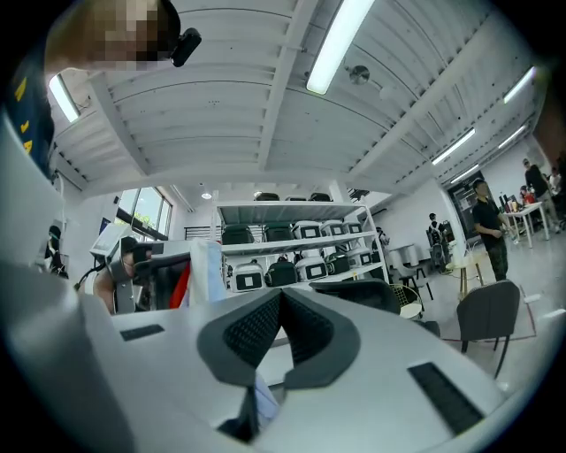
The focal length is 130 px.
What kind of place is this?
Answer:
It is a large indoor workspace with white walls and a white ceiling.
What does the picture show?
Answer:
A fisheye view from a gripper shows a bright white room with shelves of black and white containers, chairs, and a few people.
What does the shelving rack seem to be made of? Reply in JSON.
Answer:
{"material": "metal"}
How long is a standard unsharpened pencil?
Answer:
About 19 cm
Which is farther away in this picture, point [401, 183] or point [401, 157]? Reply in plain English.
Answer:
Point [401, 183], by depth.
Verify: point [183, 224] has smaller depth from the camera than the chair at [354, 292]. Answer yes or no.
Answer:
no
